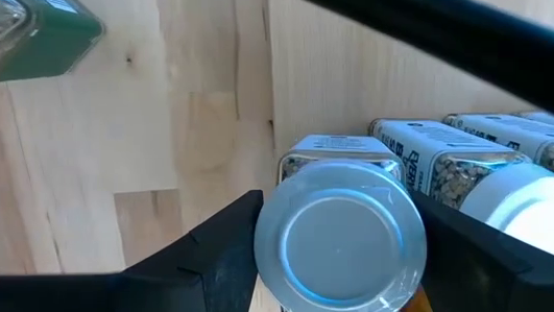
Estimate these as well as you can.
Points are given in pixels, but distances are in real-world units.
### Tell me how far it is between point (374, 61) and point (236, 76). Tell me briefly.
Between point (374, 61) and point (236, 76), the distance is 93 millimetres.

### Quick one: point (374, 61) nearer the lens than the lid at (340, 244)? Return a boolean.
False

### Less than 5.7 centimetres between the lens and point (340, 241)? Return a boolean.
False

